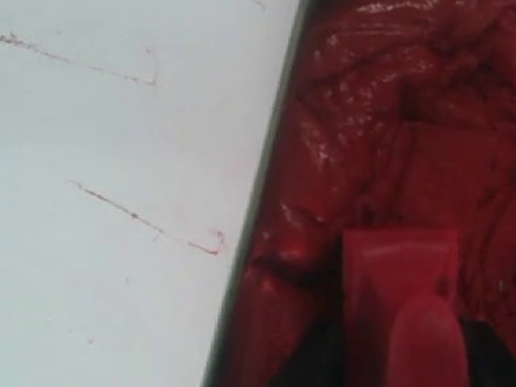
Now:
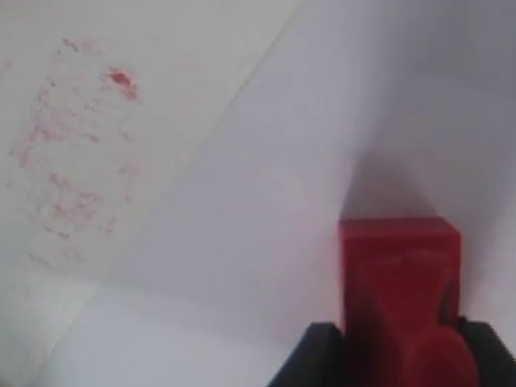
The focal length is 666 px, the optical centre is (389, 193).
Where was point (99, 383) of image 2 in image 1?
out of view
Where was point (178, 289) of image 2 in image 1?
out of view
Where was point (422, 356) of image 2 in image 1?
on the gripper
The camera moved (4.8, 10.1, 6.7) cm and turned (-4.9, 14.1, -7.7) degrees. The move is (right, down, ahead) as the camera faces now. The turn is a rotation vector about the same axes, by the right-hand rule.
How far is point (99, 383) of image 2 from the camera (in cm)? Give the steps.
In image 1: out of view, so can't triangulate
Depth ≈ 13.2 cm
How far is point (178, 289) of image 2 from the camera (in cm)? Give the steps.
In image 1: out of view, so can't triangulate
Depth ≈ 13.2 cm
